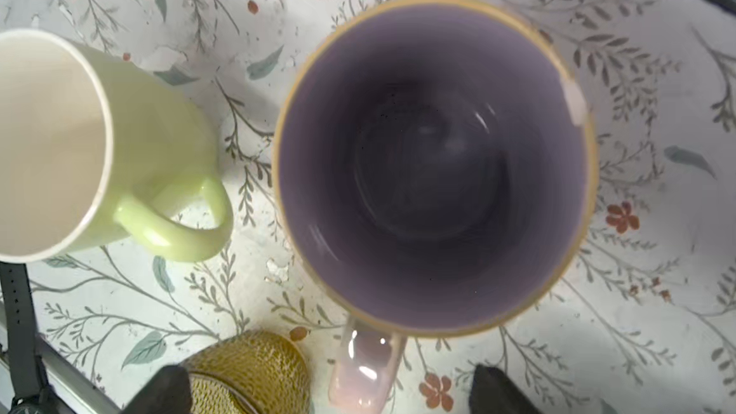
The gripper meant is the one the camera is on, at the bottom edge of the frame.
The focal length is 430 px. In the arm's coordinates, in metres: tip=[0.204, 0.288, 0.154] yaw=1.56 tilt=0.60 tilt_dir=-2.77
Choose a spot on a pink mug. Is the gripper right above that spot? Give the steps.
Pink mug: pixel (435, 167)
Spot straight below the gripper: (358, 332)
Gap right in the picture ≈ 0.024 m
Gap up in the picture ≈ 0.051 m
Picture right, in the arm's axes = (cos(yaw), sin(yaw)) = (cos(1.56), sin(1.56)) = (0.011, 1.000)
Picture up, in the arm's axes = (-sin(yaw), cos(yaw)) = (-1.000, 0.011)
Move = gap right × picture right + gap up × picture up = 0.024 × (0.011, 1.000) + 0.051 × (-1.000, 0.011) = (-0.051, 0.025) m
New position = tip + move = (0.204, 0.288) + (-0.051, 0.025) = (0.153, 0.313) m
Distance to move = √((-0.051)² + 0.025²) = 0.057 m
Lined up (within 0.02 m)? 0.057 ≥ 0.02, so no
